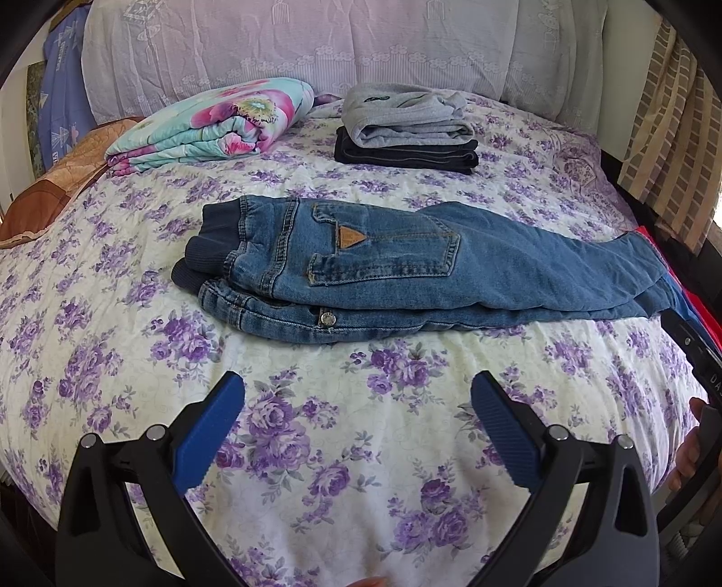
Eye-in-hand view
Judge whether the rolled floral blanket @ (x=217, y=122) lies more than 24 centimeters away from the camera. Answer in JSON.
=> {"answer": true}
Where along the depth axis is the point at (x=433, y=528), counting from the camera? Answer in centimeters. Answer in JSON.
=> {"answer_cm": 10.8}
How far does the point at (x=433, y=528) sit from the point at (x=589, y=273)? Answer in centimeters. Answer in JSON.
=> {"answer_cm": 35.4}
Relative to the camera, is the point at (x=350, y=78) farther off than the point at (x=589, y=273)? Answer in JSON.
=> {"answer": true}
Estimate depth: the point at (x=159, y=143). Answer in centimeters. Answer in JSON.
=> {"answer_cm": 40.3}
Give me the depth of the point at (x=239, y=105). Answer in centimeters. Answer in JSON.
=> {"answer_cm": 37.9}
